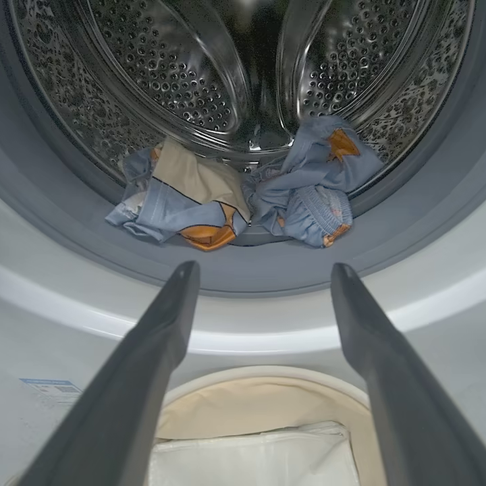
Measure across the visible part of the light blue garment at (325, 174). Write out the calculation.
Actual span: about 12.2 cm
Opposite edges: (269, 231), (360, 140)
Apparent span = sqrt((360 - 269)^2 + (231 - 140)^2) = 129 px
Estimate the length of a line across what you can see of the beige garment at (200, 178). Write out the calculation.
Actual span: about 8.6 cm
Opposite edges: (159, 158), (244, 199)
Apparent span = sqrt((244 - 159)^2 + (199 - 158)^2) = 94 px
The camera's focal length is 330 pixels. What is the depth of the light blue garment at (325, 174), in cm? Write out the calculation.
Distance = focal length * actual span / apparent span = 330 * 12.2 / 129 = 31.2 cm
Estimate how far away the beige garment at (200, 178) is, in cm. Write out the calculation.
Distance = focal length * actual span / apparent span = 330 * 8.6 / 94 = 30.2 cm
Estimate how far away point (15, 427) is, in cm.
48.8
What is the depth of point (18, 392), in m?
0.435
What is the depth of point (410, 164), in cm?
26.2
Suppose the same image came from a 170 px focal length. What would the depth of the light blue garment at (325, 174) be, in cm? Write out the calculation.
Distance = focal length * actual span / apparent span = 170 * 12.2 / 129 = 16.1 cm
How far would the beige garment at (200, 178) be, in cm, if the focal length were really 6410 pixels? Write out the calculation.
Distance = focal length * actual span / apparent span = 6410 * 8.6 / 94 = 586.4 cm
